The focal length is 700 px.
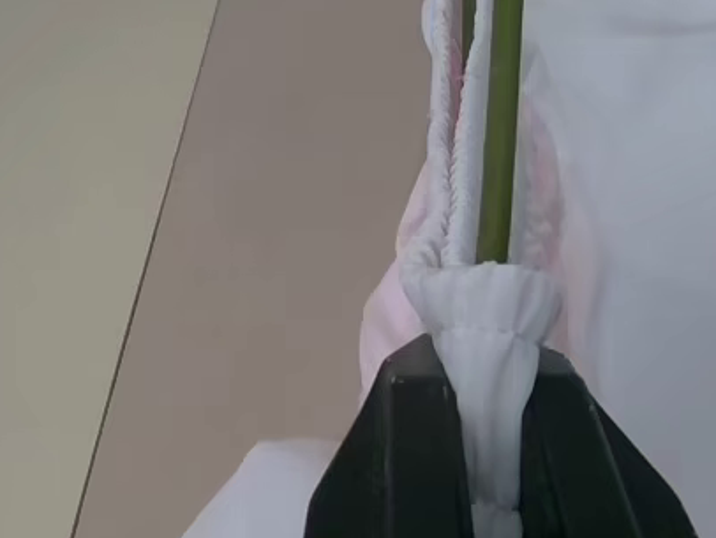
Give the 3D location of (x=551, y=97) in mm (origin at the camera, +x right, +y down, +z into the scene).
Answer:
(84, -75, 305)

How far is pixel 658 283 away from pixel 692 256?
16 millimetres

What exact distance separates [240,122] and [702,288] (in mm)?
263

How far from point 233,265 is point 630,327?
184 millimetres

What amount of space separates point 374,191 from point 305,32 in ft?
0.493

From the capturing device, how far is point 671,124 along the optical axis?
0.921 feet

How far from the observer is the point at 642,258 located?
250 millimetres

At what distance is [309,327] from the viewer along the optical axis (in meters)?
0.297

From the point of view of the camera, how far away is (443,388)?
0.071m

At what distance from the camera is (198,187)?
380 mm

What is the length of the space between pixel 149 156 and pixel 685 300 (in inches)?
12.02

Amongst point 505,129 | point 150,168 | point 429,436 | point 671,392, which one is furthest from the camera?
point 150,168

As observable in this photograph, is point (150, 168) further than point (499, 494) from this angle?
Yes

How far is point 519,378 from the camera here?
0.072 meters

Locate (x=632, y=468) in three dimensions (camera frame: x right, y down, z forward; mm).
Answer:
(26, 19, 64)

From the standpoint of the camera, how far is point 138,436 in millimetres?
300

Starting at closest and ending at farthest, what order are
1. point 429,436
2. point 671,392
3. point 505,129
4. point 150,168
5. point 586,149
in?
1. point 429,436
2. point 505,129
3. point 671,392
4. point 586,149
5. point 150,168

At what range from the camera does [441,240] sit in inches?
3.48

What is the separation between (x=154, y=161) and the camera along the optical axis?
1.344 ft

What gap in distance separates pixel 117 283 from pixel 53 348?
0.045 metres

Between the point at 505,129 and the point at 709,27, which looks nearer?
the point at 505,129

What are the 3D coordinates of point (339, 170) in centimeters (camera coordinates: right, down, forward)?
(-0.9, -4.8, 34.5)
